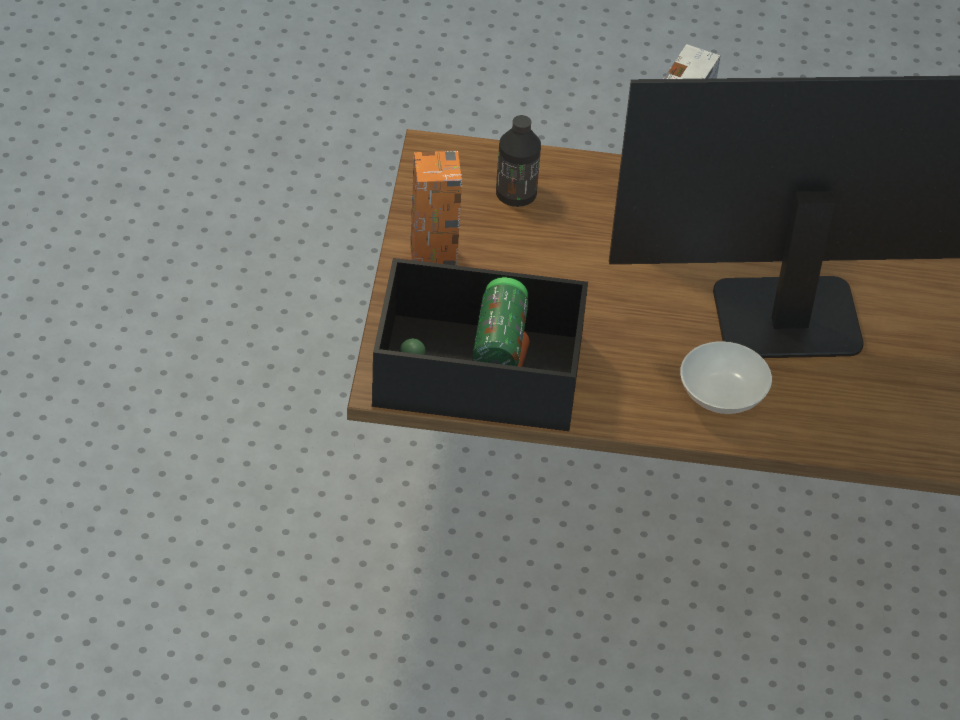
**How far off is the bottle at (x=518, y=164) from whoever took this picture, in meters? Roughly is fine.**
around 4.0 m

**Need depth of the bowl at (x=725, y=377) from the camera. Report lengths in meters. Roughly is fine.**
around 3.8 m

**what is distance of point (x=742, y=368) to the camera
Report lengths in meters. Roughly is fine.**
around 3.8 m

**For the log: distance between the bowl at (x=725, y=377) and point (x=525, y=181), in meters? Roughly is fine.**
around 0.5 m

